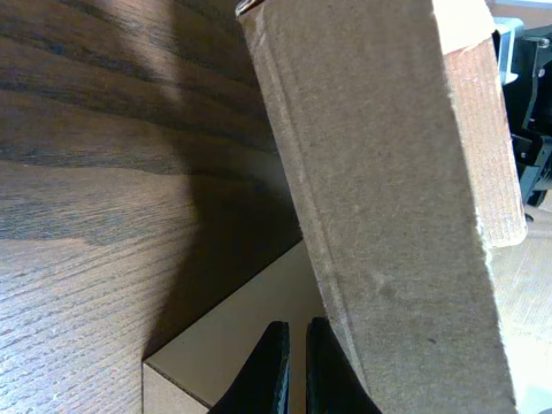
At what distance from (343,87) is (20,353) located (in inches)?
4.10

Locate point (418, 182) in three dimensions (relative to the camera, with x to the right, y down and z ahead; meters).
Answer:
(0.030, -0.005, 0.077)

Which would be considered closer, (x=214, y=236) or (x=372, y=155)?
(x=372, y=155)

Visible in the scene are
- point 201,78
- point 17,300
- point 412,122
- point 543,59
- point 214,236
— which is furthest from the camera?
point 543,59

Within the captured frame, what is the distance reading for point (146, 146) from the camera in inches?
4.43

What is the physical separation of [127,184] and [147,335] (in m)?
0.064

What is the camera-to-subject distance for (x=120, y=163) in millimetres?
106

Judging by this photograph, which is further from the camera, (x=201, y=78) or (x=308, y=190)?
(x=201, y=78)

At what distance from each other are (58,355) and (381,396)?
0.308 ft

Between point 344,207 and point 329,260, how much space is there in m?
0.016

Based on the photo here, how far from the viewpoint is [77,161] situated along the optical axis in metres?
0.096

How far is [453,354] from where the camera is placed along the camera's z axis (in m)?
0.092

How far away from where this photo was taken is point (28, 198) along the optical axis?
8.8cm

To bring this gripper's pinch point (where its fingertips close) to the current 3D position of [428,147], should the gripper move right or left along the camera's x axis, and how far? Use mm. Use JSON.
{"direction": "right", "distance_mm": 27}

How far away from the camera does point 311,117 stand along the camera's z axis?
8.0 centimetres

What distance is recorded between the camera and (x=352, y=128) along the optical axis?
7.8 cm

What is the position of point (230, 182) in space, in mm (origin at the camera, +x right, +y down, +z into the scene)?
(-19, -10, 158)

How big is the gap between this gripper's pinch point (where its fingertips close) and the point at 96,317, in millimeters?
64

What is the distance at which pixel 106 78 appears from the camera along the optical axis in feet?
0.310

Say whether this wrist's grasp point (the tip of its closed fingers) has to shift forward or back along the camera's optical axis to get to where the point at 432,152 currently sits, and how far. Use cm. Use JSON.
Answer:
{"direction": "back", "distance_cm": 2.2}

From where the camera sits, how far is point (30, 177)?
0.087 meters

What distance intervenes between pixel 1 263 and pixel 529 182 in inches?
12.18

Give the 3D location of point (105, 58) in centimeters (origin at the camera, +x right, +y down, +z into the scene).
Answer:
(-4.1, -3.6, 9.2)

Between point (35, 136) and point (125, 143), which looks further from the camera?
point (125, 143)

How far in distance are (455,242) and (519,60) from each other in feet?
0.738

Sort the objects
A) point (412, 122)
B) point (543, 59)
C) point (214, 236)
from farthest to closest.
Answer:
point (543, 59) → point (214, 236) → point (412, 122)

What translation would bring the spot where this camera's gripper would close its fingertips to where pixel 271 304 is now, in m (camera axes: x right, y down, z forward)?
(-0.006, 0.016, 0.095)
